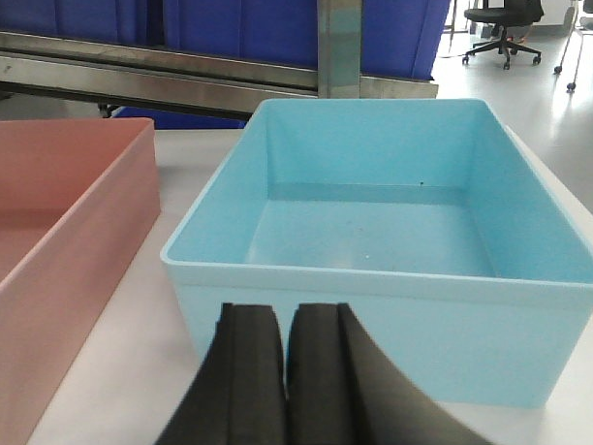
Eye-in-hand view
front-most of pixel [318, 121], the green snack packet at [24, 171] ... not in the image
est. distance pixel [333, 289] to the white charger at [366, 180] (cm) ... white charger not found
light blue box position in the image ... [369, 311]
